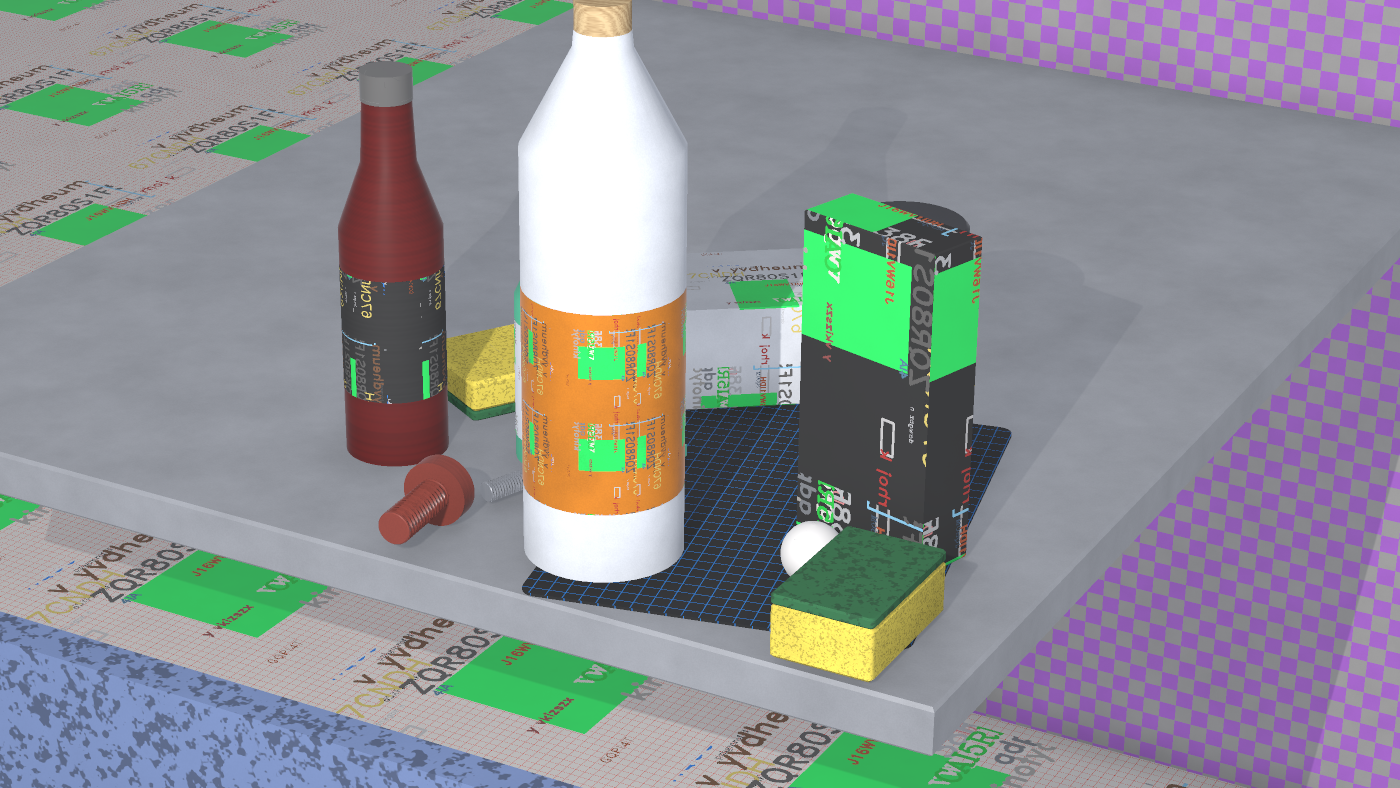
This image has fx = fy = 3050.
In camera coordinates, the box seen at (887, 372) has a depth of 1.62 m.
The spot at pixel (142, 58) lies at a distance from the bottle seen at (603, 312) of about 3.00 m.
From the camera's viewpoint, the farther of the spot at pixel (506, 334) and the sponge seen at (857, 603) is the spot at pixel (506, 334).
The distance from the camera to the bottle seen at (603, 312) is 1.57 m.
The bolt seen at (428, 498) appears at a camera distance of 1.67 m.
For the spot at pixel (142, 58) versus the spot at pixel (732, 310), closer to the camera is the spot at pixel (732, 310).
